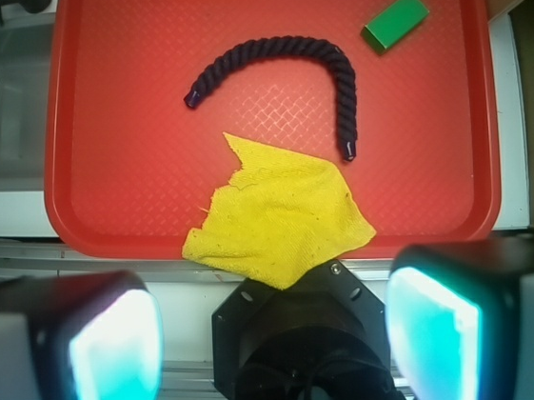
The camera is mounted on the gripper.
Operator: Looking at the green block at pixel (395, 22), how wide is it, in meters?
Robot: 0.029
